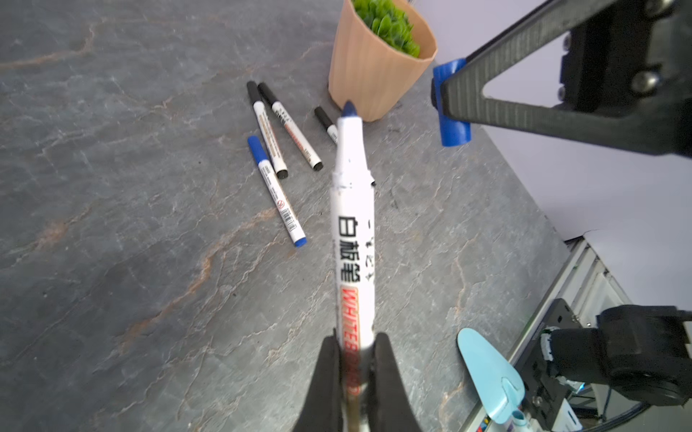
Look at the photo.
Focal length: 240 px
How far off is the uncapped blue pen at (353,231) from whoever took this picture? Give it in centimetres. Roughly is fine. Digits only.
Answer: 7
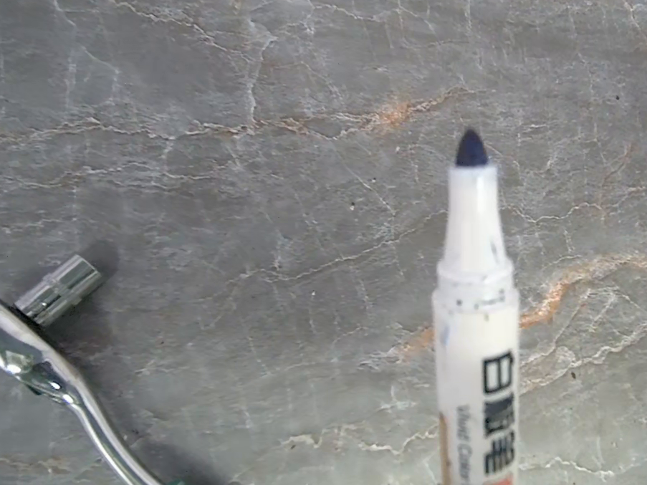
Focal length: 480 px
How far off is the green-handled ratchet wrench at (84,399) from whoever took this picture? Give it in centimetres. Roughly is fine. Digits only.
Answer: 20
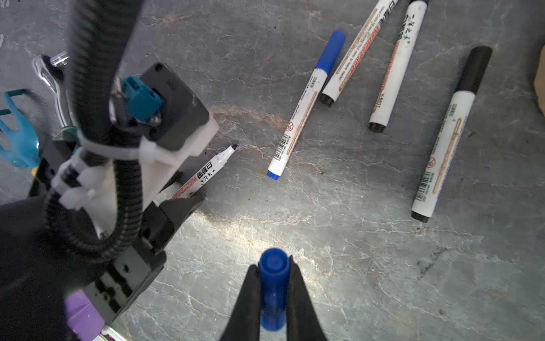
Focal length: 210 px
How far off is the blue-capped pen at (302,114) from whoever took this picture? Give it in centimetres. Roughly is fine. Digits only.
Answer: 18
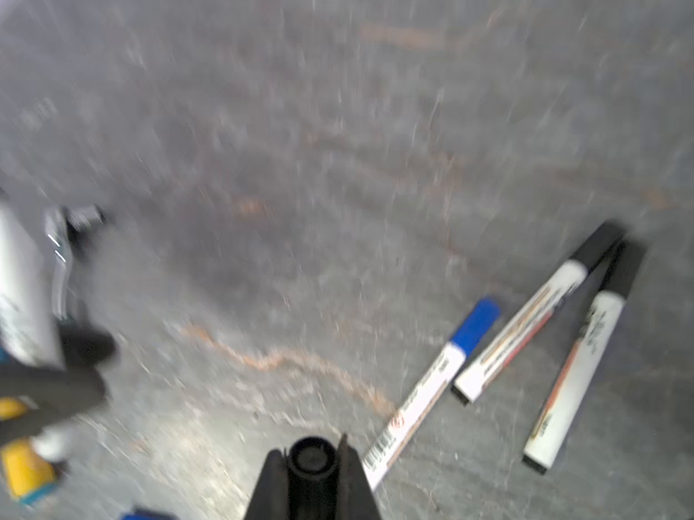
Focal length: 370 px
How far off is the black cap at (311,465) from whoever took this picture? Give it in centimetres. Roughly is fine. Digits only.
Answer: 8
